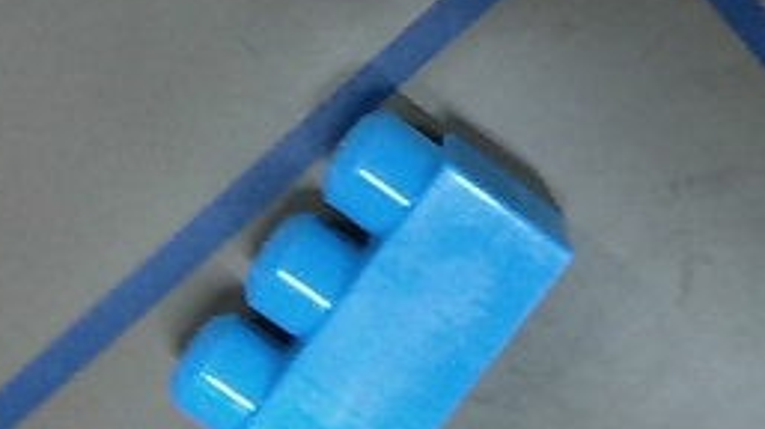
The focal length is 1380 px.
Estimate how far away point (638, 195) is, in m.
0.35
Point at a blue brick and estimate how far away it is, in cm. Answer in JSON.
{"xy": [379, 332], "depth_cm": 32.0}
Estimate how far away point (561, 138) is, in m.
0.35
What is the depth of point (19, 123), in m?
0.34
